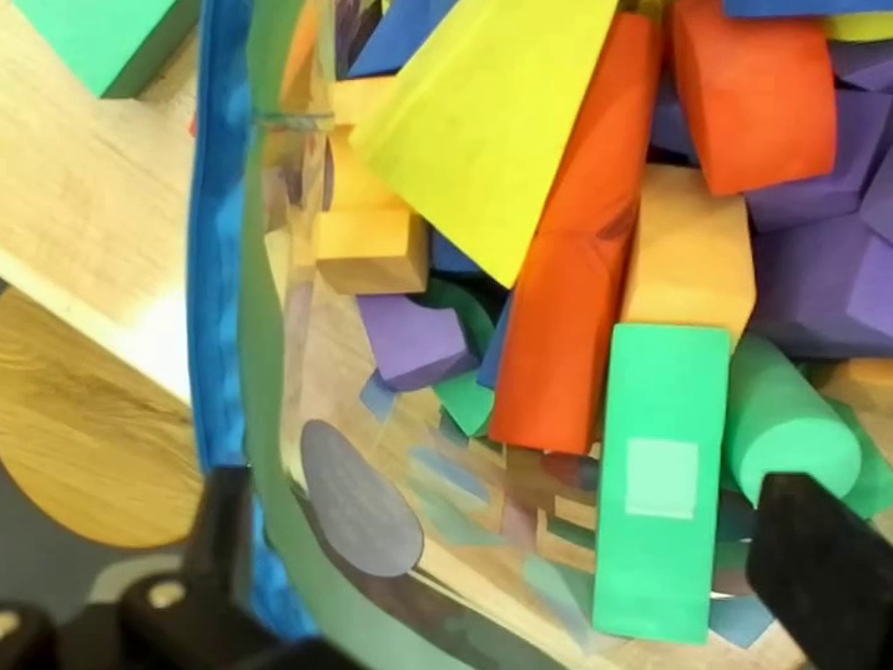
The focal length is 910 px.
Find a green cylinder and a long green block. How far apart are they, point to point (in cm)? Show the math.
Green cylinder: at (792, 429), depth ≈ 29.0 cm
Long green block: at (659, 479), depth ≈ 30.3 cm
Gap in the image plane ≈ 4.1 cm
Depth gap = 30.3 − 29.0 = 1.3 cm
Distance = √(gap in the image plane² + depth gap²) = √(4.1² + 1.3²) = 4.3 cm
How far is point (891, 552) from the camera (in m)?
0.127
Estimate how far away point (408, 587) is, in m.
0.289
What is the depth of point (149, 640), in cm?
10.5
